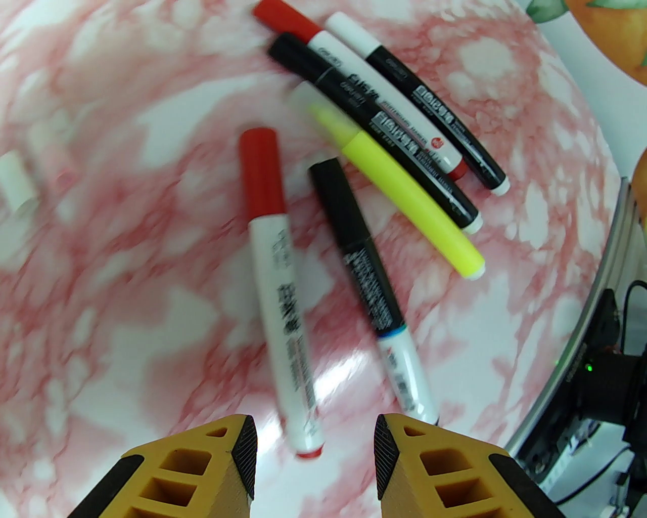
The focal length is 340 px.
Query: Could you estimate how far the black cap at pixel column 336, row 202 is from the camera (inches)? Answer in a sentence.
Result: In camera coordinates, the black cap at pixel column 336, row 202 has a depth of 5.7 in.
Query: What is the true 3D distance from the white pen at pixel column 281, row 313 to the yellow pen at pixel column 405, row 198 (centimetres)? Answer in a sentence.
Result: In the real scene, the white pen at pixel column 281, row 313 and the yellow pen at pixel column 405, row 198 are separated by 7.9 cm, point to point.
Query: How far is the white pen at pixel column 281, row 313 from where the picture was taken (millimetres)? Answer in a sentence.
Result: The white pen at pixel column 281, row 313 sits 130 mm from the camera.
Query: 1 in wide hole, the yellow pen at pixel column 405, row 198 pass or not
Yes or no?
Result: yes
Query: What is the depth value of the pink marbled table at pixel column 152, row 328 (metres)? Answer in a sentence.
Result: The pink marbled table at pixel column 152, row 328 has a depth from the camera of 0.128 m.
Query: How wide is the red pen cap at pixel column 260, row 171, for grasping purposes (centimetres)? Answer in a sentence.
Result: To grasp the red pen cap at pixel column 260, row 171, the gripper must open about 1.7 cm.
